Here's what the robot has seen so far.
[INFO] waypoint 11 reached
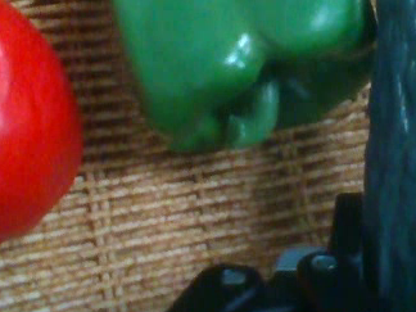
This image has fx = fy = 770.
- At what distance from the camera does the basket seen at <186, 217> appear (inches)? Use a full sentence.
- The camera is separated from the basket seen at <186, 217> by 9.3 inches.
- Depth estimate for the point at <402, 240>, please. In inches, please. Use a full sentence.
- Relative to the camera, the point at <402, 240> sits at a depth of 5.9 inches.
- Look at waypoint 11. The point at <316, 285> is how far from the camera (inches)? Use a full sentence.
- Along the camera's viewing axis, the point at <316, 285> is 5.0 inches out.
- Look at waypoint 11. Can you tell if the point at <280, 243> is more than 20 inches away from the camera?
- Nope.
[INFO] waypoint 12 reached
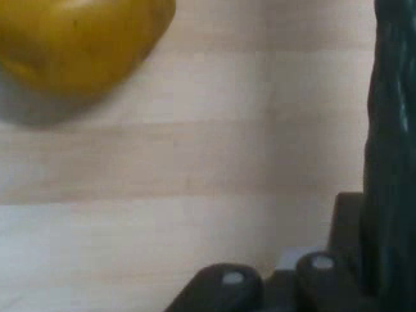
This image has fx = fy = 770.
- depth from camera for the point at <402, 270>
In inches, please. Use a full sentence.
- The distance between the lens and the point at <402, 270> is 5.9 inches.
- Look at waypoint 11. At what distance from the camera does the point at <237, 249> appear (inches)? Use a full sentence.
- The point at <237, 249> has a depth from the camera of 9.3 inches.
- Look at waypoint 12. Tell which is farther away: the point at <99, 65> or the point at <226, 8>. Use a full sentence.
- Comparing how far the point at <99, 65> and the point at <226, 8> are from the camera, the farther is the point at <226, 8>.
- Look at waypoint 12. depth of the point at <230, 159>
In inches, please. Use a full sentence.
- From where the picture was taken, the point at <230, 159> is about 9.7 inches away.
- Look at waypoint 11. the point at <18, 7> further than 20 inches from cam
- Nope.
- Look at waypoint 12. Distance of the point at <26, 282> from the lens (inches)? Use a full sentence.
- The point at <26, 282> has a depth from the camera of 9.6 inches.
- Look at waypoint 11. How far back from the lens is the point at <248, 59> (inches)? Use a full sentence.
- Along the camera's viewing axis, the point at <248, 59> is 7.4 inches out.
